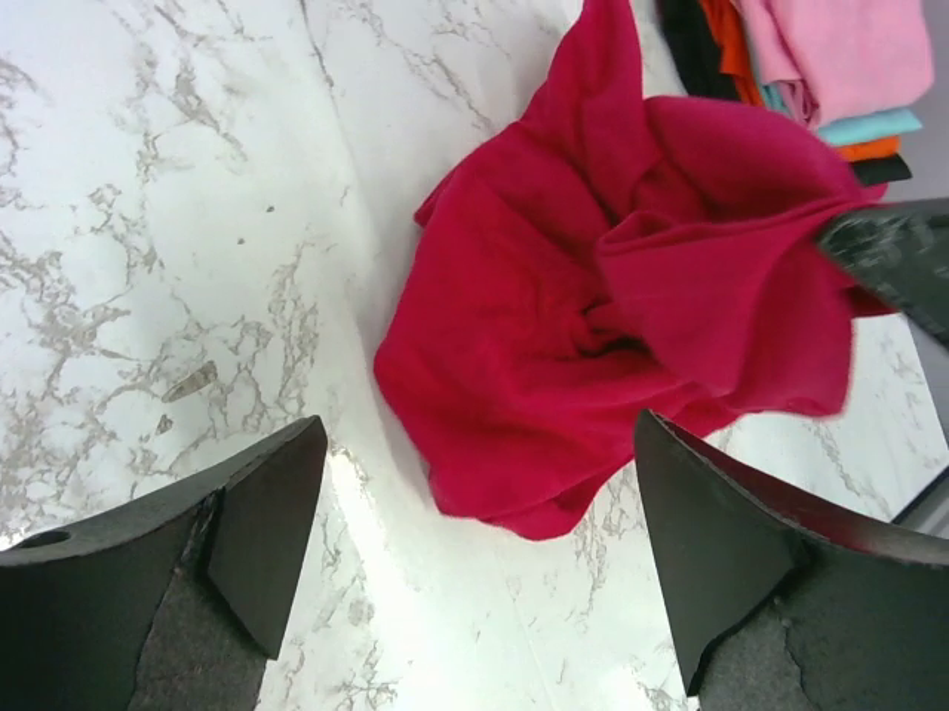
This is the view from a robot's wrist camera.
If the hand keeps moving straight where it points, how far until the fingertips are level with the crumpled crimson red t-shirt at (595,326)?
around 3.4 inches
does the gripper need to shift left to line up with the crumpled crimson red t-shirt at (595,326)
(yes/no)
no
